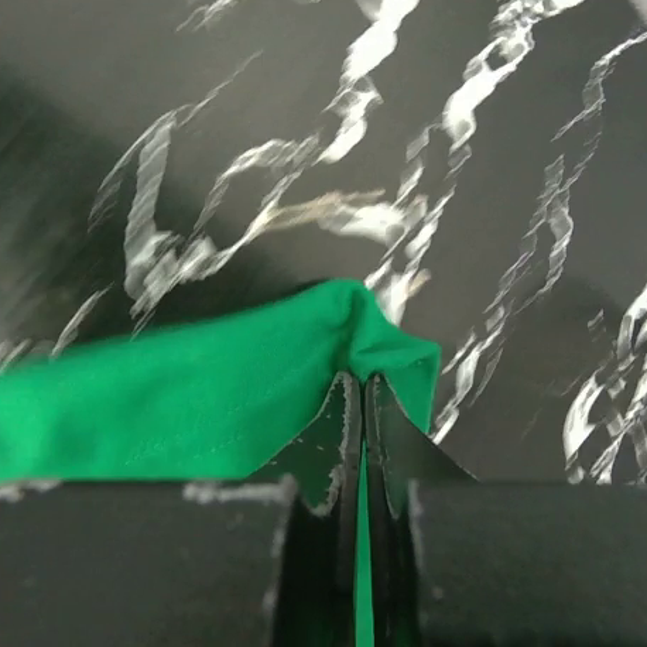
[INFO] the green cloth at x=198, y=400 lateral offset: 40 millimeters to the left
